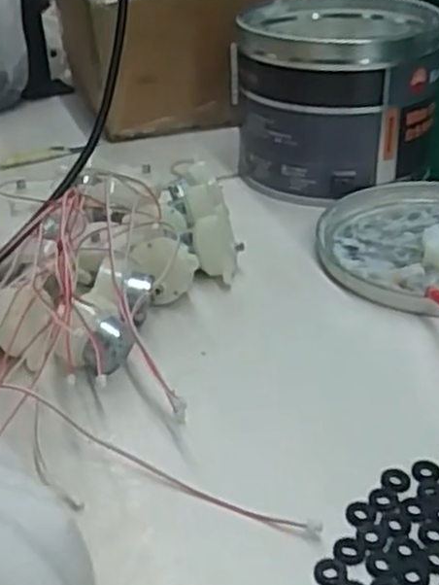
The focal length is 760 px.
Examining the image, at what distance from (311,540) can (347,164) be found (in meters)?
0.260

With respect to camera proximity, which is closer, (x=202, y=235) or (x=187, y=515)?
(x=187, y=515)

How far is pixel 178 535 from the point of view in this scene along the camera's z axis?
26.4 cm

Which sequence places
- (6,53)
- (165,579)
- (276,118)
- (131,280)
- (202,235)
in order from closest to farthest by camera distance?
(165,579) < (131,280) < (202,235) < (276,118) < (6,53)

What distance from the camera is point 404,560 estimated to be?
9.90 inches

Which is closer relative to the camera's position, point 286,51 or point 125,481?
point 125,481

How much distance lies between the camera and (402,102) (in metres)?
0.444

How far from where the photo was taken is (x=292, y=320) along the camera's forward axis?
0.370 metres

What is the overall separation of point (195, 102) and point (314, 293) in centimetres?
24.8

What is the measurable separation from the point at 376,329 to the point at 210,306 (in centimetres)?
8.4

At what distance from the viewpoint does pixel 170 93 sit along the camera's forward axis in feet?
1.869

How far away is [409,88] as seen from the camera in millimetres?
443

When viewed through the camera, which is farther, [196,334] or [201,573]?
[196,334]

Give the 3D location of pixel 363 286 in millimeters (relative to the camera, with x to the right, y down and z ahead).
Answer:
(73, -3, 386)

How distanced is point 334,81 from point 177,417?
0.225 m

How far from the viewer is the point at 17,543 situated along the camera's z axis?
19.1 cm

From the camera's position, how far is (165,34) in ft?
1.804

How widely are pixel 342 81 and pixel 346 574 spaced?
0.928ft

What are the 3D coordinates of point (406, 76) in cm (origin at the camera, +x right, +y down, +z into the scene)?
(10.7, -12.4, 43.4)

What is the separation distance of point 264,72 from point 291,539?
0.947ft

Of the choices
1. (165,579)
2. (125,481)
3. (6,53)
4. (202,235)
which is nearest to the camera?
(165,579)

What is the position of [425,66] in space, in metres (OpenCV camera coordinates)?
(0.122, -0.133, 0.446)

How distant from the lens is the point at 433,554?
0.253m
